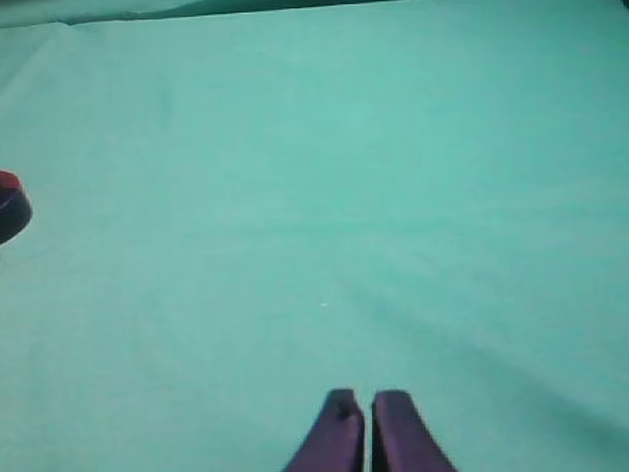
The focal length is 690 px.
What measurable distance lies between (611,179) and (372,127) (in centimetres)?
15.8

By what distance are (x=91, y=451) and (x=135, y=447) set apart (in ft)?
0.058

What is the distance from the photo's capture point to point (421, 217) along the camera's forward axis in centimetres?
38.0

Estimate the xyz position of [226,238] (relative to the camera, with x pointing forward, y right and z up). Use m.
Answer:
(0.386, -0.048, -0.001)

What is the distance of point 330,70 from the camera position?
536 millimetres

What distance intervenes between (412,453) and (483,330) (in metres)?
0.230

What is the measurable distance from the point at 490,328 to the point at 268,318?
0.105m

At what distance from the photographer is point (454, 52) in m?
0.536

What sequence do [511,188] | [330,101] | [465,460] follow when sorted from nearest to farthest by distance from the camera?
1. [465,460]
2. [511,188]
3. [330,101]

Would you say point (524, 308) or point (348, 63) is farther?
point (348, 63)

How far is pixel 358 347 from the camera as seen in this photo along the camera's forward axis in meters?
0.313

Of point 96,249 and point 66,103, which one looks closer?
point 96,249

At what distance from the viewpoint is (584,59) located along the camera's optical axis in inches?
19.75

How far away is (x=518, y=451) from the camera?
263mm

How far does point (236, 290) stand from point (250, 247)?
0.107 ft

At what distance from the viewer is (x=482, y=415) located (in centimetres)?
27.8

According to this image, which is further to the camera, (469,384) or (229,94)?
(229,94)

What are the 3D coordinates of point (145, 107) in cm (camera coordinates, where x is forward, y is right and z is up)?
(52.3, -12.5, 9.5)

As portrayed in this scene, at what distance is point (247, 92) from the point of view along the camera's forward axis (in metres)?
0.525

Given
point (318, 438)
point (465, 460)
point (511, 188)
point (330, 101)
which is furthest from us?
point (330, 101)

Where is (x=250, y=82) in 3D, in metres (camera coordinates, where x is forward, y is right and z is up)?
(0.537, -0.049, 0.119)

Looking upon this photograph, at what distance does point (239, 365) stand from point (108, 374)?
59 millimetres

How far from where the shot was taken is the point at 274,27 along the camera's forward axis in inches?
24.19
